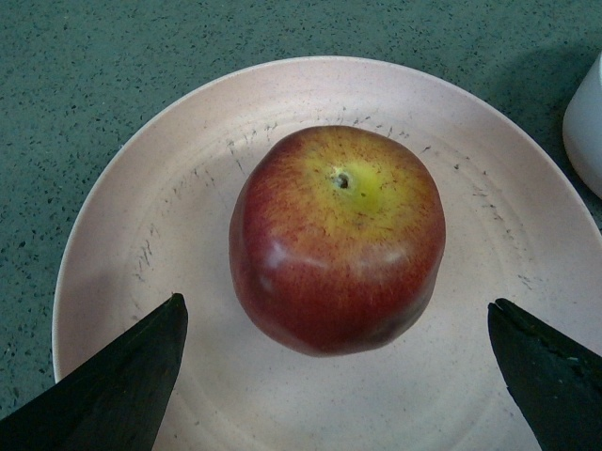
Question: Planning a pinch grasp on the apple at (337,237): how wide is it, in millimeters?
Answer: It measures about 66 millimeters.

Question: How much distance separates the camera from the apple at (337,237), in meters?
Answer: Around 0.105 meters.

